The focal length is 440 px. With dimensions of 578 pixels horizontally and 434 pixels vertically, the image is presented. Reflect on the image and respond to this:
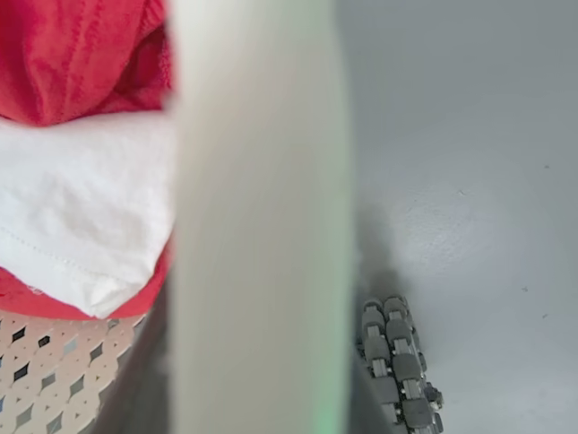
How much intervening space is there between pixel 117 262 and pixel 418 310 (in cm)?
40.0

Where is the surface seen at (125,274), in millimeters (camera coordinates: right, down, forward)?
(-63, 22, 162)

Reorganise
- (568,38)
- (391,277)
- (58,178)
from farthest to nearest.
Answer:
(391,277) → (568,38) → (58,178)

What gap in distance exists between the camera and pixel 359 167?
0.445 meters

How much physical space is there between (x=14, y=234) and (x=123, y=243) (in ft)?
0.133

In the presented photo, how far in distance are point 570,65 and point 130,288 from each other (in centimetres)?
41.2

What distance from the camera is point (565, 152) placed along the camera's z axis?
42.7 cm

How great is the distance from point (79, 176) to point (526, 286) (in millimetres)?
454

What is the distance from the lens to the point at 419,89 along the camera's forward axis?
1.364ft

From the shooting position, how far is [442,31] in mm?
399

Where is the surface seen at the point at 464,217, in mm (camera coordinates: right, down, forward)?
(168, 0, 452)

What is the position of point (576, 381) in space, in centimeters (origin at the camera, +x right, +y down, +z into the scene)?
(30.6, 17.6, 51.2)

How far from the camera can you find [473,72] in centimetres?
40.8

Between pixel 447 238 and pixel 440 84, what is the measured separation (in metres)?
0.151

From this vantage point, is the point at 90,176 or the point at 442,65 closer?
the point at 90,176

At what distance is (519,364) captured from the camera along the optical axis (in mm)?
511

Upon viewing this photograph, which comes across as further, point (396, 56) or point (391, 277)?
point (391, 277)

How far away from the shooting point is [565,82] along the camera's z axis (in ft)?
1.327

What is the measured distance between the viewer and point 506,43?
0.397 meters

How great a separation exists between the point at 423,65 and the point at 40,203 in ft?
1.172

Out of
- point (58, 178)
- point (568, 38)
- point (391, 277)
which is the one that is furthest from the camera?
point (391, 277)

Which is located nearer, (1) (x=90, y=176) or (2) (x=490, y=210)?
(1) (x=90, y=176)

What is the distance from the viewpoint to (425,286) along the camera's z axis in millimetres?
487
